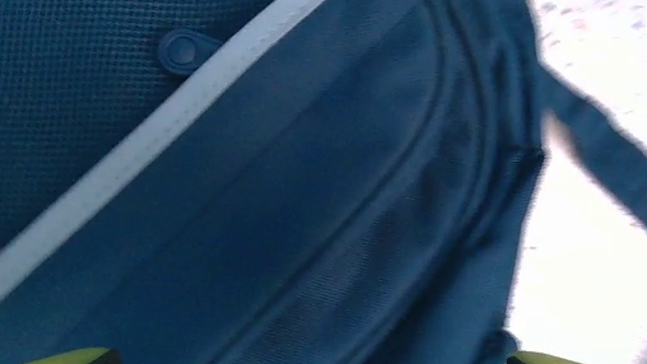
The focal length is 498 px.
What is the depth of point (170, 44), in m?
0.129
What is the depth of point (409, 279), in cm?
14.2
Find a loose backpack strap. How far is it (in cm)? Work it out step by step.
Position in the image: (614, 163)
Endpoints: (582, 167), (618, 128)
Apparent span = sqrt((618 - 582)**2 + (167 - 128)**2) = 53 px
True span ~ 2.3 cm
Distance from the camera = focal length * true span / apparent span = 498 * 2.3 / 53 = 21.6 cm
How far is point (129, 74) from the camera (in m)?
0.128
